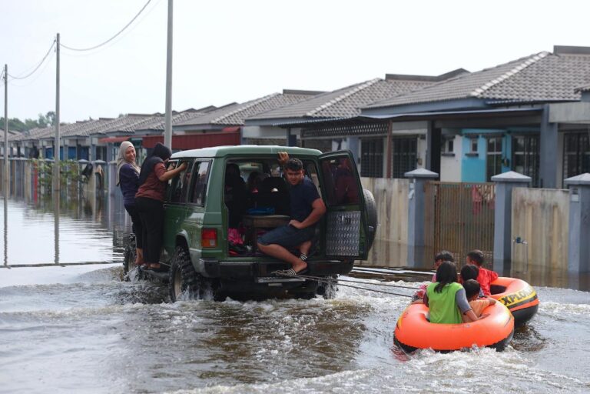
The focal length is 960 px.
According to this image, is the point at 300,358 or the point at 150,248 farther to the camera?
the point at 150,248

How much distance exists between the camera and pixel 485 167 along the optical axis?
31219 mm

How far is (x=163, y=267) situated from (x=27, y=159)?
2101 inches

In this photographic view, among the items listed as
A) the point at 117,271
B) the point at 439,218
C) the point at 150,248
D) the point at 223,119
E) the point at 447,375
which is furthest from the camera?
the point at 223,119

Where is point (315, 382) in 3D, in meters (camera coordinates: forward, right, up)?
(7.88, 0.17, -1.52)

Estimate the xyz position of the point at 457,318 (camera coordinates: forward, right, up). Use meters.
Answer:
(9.09, 1.54, -1.15)

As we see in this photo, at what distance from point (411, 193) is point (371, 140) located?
16.8 m

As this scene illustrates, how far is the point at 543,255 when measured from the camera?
54.1 feet

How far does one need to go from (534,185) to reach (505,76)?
11.0 feet

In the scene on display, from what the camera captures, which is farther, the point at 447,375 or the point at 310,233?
the point at 310,233

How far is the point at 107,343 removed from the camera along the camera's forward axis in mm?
9398

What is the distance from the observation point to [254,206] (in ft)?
39.6

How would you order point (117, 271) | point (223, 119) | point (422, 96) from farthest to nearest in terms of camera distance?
point (223, 119)
point (422, 96)
point (117, 271)

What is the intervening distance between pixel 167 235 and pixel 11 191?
42877mm

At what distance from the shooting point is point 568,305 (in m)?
11.9

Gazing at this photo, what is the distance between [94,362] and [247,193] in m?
4.04

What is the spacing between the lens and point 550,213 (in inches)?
640

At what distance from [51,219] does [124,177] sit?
1683 centimetres

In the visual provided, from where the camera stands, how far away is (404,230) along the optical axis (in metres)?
21.0

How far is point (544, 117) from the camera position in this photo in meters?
23.7

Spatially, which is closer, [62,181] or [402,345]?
[402,345]

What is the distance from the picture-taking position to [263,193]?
12.0 m

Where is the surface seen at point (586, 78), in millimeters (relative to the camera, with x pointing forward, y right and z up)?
(28000, 8501, 3461)
